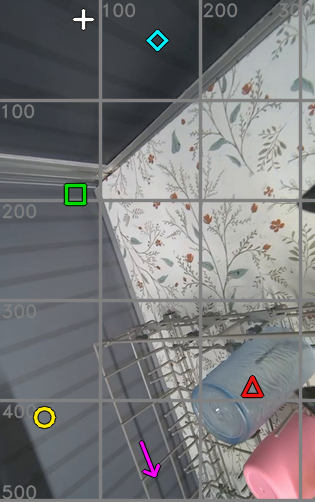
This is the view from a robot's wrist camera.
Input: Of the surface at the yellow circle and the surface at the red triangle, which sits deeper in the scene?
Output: The surface at the yellow circle is the more distant one.
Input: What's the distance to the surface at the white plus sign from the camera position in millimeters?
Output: Approximately 319 mm.
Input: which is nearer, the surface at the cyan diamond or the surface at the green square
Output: Should be the surface at the cyan diamond.
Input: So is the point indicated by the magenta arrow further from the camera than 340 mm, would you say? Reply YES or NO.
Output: YES.
